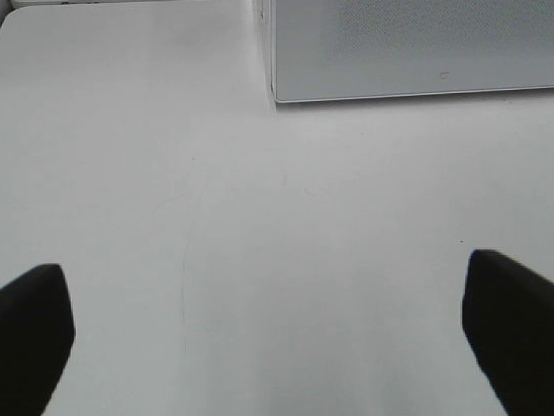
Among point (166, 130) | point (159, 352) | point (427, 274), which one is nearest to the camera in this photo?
point (159, 352)

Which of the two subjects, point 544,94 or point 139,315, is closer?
point 139,315

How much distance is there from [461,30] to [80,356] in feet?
1.44

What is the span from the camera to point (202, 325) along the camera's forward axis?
38.8 centimetres

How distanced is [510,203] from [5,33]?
2.081 feet

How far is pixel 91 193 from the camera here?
0.47 m

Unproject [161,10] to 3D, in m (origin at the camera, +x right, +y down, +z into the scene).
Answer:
(-0.159, -0.271, 0.673)

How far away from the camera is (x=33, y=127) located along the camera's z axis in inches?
20.87

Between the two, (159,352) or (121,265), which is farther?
(121,265)

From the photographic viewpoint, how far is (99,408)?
0.35 meters

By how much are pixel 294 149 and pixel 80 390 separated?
285 mm

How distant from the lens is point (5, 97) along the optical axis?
56.1 cm

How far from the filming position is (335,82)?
0.51 meters

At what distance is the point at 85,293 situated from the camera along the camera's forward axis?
407mm

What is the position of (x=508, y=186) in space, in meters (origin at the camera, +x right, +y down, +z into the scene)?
(0.215, -0.020, 0.472)

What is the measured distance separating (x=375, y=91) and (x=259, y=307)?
0.878 ft

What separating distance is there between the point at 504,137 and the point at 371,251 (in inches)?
8.05

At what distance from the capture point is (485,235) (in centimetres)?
43.8

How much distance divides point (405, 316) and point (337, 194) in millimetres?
129

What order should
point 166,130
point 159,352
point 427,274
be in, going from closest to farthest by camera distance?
point 159,352 < point 427,274 < point 166,130

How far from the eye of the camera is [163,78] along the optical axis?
0.58m

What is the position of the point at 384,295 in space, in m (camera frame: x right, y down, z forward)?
(0.086, 0.069, 0.404)
